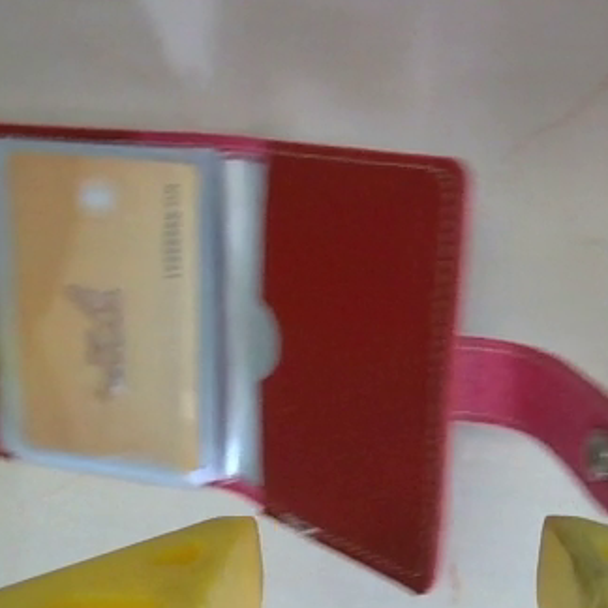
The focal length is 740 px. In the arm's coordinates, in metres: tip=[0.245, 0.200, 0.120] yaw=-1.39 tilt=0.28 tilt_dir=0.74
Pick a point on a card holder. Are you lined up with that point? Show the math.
Card holder: at (359, 349)
Going straight down, the gripper lands at: (451, 361)
Error right in the picture ~ -0.023 m
Error up in the picture ~ -0.001 m
Picture right, in the arm's axes = (cos(yaw), sin(yaw)) = (cos(-1.39), sin(-1.39)) = (0.180, -0.984)
Picture up, in the arm's axes = (-sin(yaw), cos(yaw)) = (0.984, 0.180)
Move = error right * picture right + error up * picture up = -0.023 * (0.180, -0.984) + (-0.001) * (0.984, 0.180) = (-0.005, 0.022) m
New position = tip + move = (0.245, 0.200) + (-0.005, 0.022) = (0.240, 0.222) m
Length of the move = sqrt((-0.005)**2 + 0.022**2) = 0.023 m
Lined up (within 0.02 m)? 0.023 >= 0.02, so no
